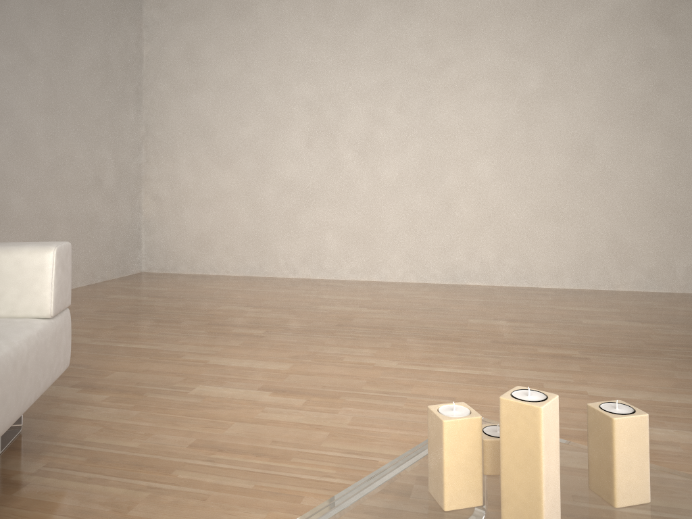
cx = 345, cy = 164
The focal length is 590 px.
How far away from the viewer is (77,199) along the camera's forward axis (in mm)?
4383

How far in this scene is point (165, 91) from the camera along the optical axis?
16.9 feet

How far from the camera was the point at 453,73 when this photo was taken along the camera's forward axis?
14.7 ft

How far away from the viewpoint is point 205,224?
16.4 ft

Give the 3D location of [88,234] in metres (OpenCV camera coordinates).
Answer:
(-1.96, 0.53, 4.49)

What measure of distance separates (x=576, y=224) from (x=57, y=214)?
3693 mm

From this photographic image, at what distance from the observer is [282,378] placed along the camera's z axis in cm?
230

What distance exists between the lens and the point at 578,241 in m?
4.22

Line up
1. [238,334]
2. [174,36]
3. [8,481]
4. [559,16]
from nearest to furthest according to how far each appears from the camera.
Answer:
[8,481] → [238,334] → [559,16] → [174,36]

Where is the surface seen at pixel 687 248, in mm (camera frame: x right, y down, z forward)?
(2328, 569, 4033)

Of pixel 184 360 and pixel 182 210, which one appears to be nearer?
pixel 184 360

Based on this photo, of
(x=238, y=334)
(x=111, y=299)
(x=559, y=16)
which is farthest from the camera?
(x=559, y=16)

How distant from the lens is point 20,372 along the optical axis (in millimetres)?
1410

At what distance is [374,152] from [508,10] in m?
1.46

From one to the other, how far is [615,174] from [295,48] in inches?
103

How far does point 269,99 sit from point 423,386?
3.16 meters

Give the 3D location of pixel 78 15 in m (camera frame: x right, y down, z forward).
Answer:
(-2.00, -1.12, 4.42)

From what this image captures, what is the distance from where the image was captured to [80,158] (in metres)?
4.42

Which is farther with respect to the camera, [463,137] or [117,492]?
[463,137]

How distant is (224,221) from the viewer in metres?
4.95

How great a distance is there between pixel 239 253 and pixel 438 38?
2361 millimetres

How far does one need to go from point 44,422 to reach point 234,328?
50.6 inches

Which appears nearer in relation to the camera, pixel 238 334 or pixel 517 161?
pixel 238 334
